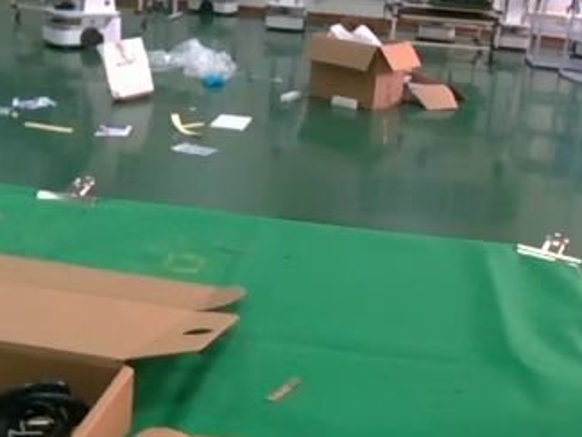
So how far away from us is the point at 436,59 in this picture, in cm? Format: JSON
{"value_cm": 606.0}

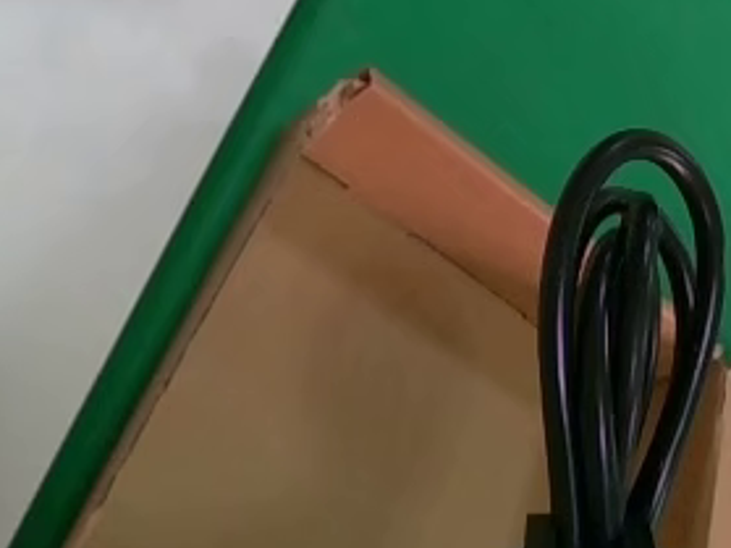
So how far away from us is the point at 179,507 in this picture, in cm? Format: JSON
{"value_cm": 30.1}

